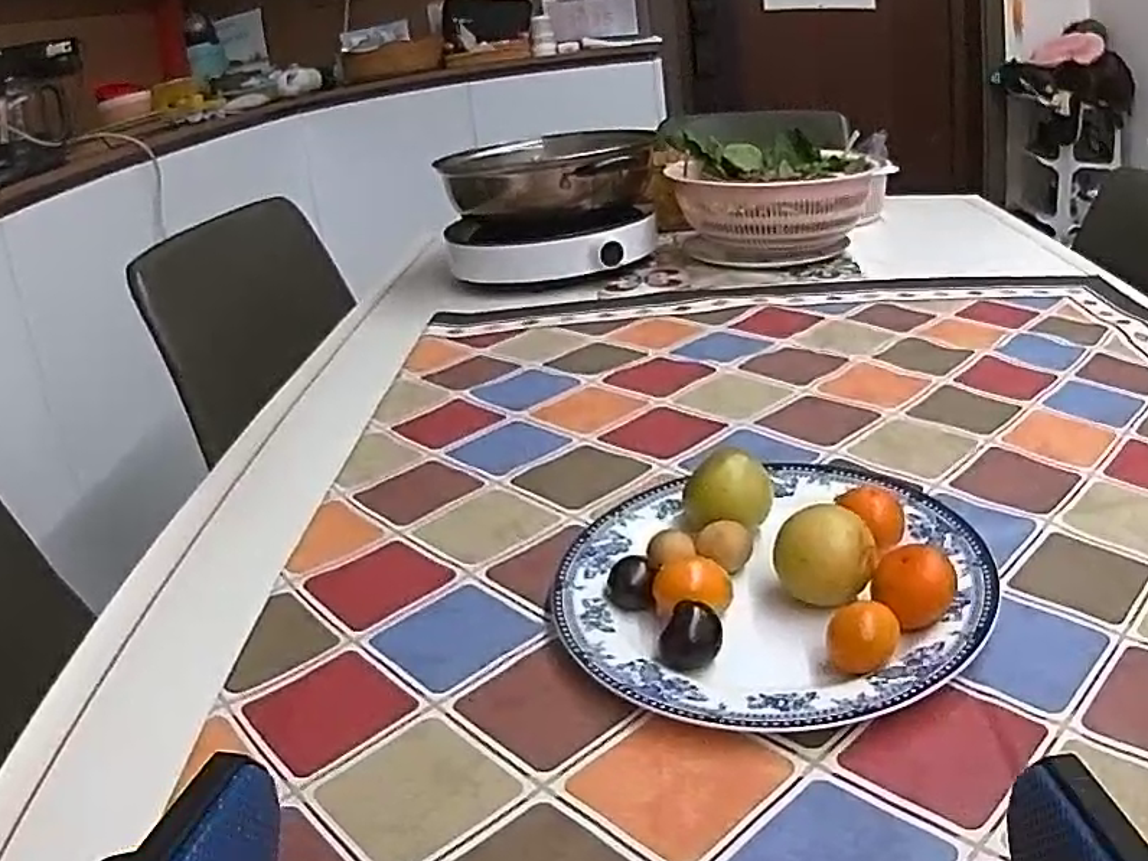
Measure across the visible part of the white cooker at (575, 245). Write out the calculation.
Physical size ≈ 23.8 cm
Edge pixels: (447, 255), (656, 239)
Apparent size = √((656 - 447)² + (255 - 239)²) = 210 px
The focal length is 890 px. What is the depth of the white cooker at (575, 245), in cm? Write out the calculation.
Depth = focal length × physical size / apparent size = 890 × 23.8 / 210 = 100.9 cm
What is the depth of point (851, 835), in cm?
31.0
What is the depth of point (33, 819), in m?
0.33
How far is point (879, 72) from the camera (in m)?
2.33
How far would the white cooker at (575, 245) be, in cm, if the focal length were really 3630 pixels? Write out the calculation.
Depth = focal length × physical size / apparent size = 3630 × 23.8 / 210 = 411.4 cm
